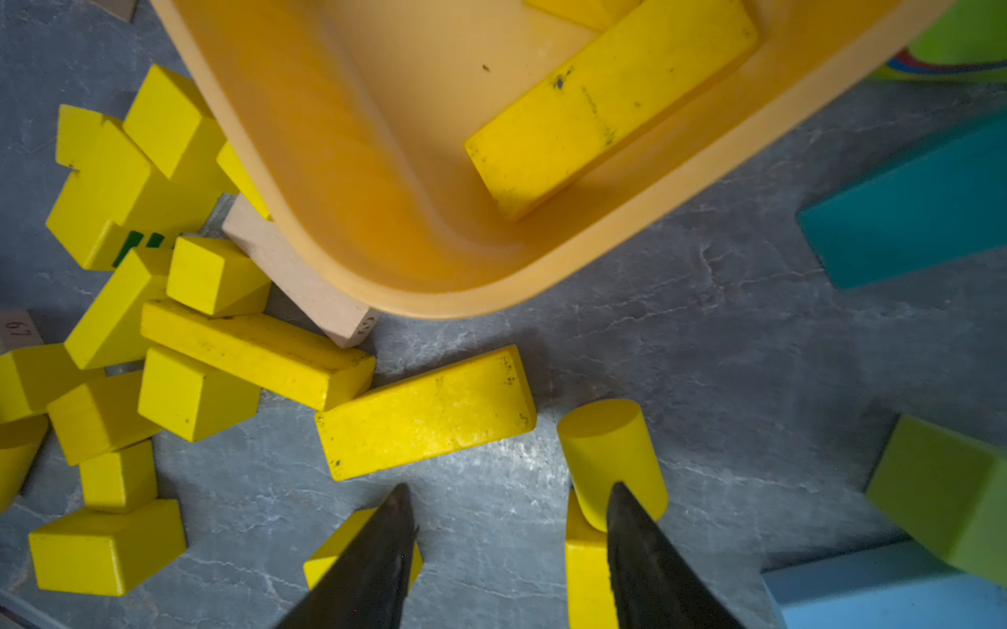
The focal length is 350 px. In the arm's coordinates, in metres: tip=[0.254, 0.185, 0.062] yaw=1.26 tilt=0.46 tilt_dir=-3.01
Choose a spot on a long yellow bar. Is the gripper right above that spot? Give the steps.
Long yellow bar: at (425, 414)
Where the gripper would land: (533, 432)
Error right in the image ≈ -0.039 m
Error up in the image ≈ 0.008 m
Image right, in the arm's axes = (cos(yaw), sin(yaw)) = (cos(1.26), sin(1.26)) = (0.306, 0.952)
Image up, in the arm's axes = (-sin(yaw), cos(yaw)) = (-0.952, 0.306)
Move = error right × image right + error up × image up = -0.039 × (0.306, 0.952) + 0.008 × (-0.952, 0.306) = (-0.020, -0.035) m
Target = tip + move = (0.254, 0.185) + (-0.020, -0.035) = (0.234, 0.150) m
Length of the move = √((-0.020)² + (-0.035)²) = 0.040 m
Lined up (within 0.02 m)? 0.040 ≥ 0.02, so no
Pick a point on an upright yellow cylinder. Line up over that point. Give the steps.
Upright yellow cylinder: at (605, 451)
Where the gripper would land: (533, 432)
Error right in the image ≈ 0.027 m
Error up in the image ≈ 0.008 m (as if seen from straight overhead; perspective puts the point's pixel below the landing spot)
Image right, in the arm's axes = (cos(yaw), sin(yaw)) = (cos(1.26), sin(1.26)) = (0.306, 0.952)
Image up, in the arm's axes = (-sin(yaw), cos(yaw)) = (-0.952, 0.306)
Move = error right × image right + error up × image up = 0.027 × (0.306, 0.952) + 0.008 × (-0.952, 0.306) = (0.001, 0.028) m
Target = tip + move = (0.254, 0.185) + (0.001, 0.028) = (0.255, 0.213) m
Length of the move = √(0.001² + 0.028²) = 0.028 m
Lined up to begin with (within 0.02 m)? 0.028 ≥ 0.02, so no
